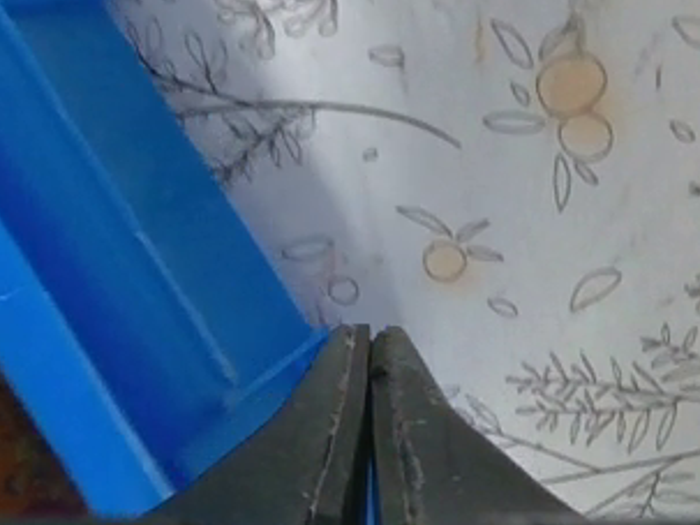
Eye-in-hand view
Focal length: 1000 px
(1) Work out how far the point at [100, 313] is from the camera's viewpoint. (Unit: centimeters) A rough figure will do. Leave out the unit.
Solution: 14
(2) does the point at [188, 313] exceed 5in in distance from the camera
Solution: Yes
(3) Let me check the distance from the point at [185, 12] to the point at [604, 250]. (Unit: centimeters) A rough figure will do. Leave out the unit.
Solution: 10
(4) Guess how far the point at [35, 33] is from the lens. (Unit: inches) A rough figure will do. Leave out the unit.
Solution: 7
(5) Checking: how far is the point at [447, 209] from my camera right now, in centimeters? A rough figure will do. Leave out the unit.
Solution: 20
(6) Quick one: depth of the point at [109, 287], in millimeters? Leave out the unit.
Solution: 146
